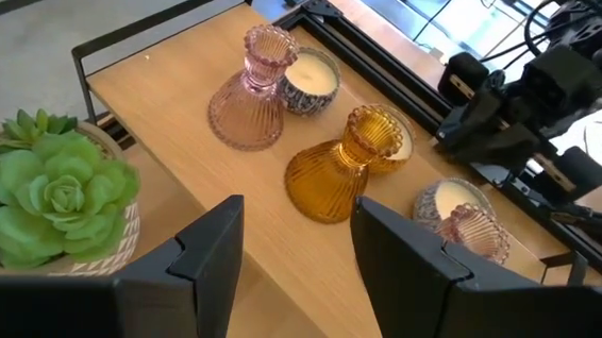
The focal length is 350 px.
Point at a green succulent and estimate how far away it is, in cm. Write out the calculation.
Position in the image: (64, 189)
Endpoints: (62, 135), (67, 253)
Span in pixels = sqrt((67 - 62)**2 + (253 - 135)**2) = 118 px
Real span ~ 8.5 cm
Depth = focal length * real span / span in pixels = 350 * 8.5 / 118 = 25.2 cm
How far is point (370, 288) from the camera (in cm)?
9.0
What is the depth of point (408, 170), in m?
0.338
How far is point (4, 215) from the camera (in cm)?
21.3
